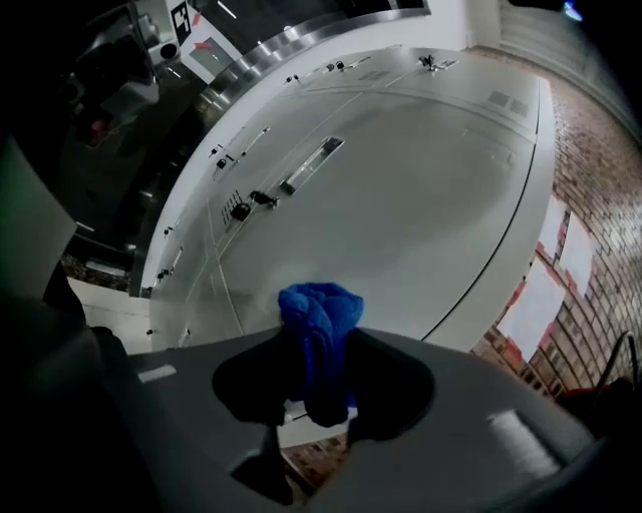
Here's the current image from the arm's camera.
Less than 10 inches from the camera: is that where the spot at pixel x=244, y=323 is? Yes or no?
Yes
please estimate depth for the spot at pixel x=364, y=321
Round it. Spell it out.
Four inches
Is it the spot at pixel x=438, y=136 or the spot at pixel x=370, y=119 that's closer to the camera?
The spot at pixel x=438, y=136
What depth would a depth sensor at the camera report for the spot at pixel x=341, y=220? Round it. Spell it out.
Five inches
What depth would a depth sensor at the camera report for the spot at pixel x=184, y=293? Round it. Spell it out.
Eleven inches
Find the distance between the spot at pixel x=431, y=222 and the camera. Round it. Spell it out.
Four inches
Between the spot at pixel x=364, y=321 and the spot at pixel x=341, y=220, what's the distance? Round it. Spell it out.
Four inches
